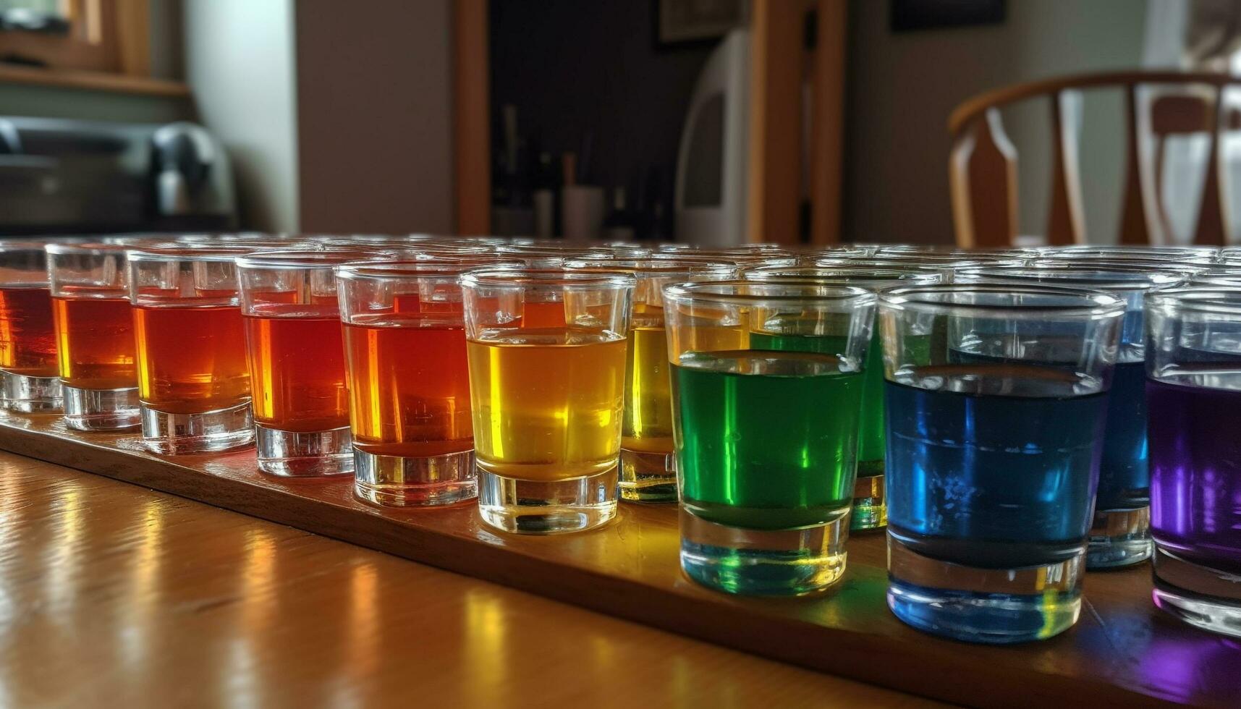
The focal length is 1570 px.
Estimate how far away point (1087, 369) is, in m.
0.286
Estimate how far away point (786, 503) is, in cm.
30.2
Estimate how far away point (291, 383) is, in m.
0.380
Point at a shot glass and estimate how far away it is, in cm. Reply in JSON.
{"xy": [994, 452], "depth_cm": 28.2}
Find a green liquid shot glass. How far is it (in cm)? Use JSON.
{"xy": [767, 451], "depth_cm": 30.3}
